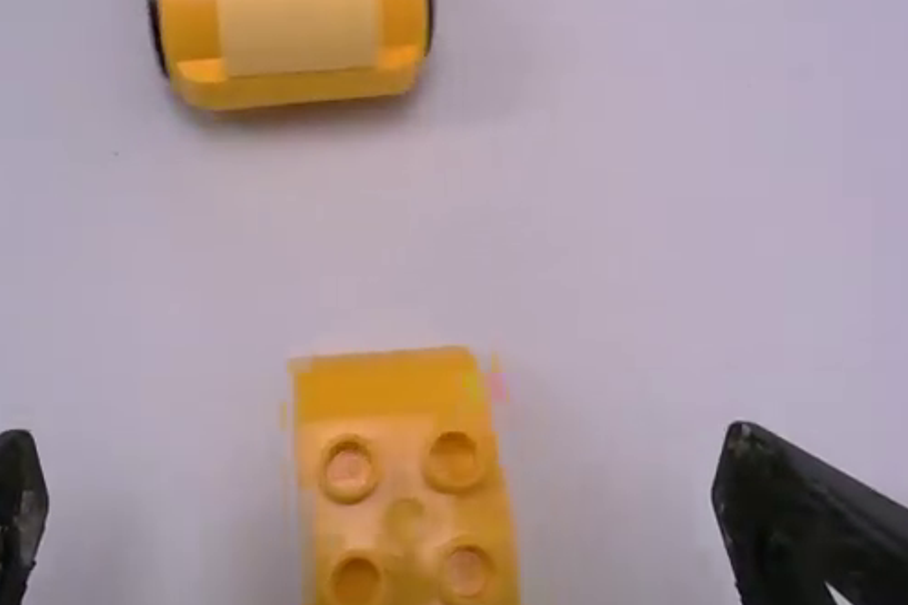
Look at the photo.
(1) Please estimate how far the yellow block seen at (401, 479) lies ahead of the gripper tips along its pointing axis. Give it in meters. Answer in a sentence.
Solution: The axial distance from the jaws to the yellow block seen at (401, 479) is 0.006m.
